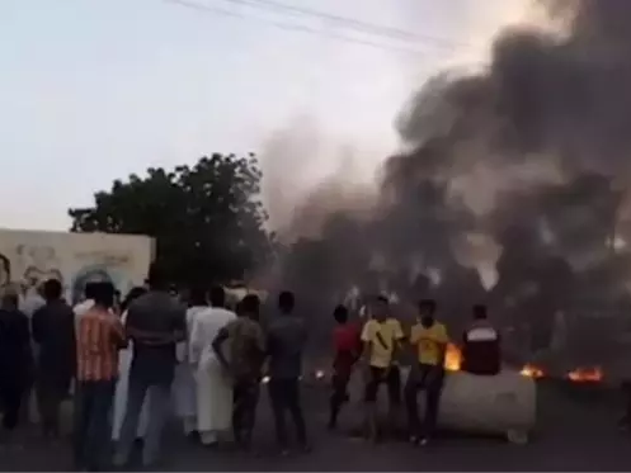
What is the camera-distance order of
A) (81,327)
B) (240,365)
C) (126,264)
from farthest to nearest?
(126,264)
(240,365)
(81,327)

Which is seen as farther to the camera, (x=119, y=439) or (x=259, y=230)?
(x=259, y=230)

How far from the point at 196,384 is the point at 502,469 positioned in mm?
3405

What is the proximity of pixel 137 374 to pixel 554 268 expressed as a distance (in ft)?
48.7

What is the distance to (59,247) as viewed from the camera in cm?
1913

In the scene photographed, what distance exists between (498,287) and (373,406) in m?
11.5

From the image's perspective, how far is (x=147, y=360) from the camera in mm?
9771

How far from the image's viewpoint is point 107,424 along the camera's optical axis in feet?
30.7

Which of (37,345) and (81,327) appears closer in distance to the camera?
(81,327)

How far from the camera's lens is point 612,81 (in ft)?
72.0

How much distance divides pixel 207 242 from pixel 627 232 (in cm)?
1269

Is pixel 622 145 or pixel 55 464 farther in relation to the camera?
pixel 622 145

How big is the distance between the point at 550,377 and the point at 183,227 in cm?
1574

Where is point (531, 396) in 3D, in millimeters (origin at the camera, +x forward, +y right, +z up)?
(12238, 2317, -1718)

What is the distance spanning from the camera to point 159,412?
993 cm

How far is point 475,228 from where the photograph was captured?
79.9 feet

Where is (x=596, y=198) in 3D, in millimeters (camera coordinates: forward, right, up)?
(22249, 5480, 744)

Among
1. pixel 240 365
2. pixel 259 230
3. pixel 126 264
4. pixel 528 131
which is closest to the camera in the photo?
pixel 240 365

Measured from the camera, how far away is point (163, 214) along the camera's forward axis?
32509mm

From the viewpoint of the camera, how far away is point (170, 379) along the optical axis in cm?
993

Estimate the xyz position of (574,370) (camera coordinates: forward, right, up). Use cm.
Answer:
(1881, 427, -222)

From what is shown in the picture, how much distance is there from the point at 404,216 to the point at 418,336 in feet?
40.5

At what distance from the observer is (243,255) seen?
1183 inches
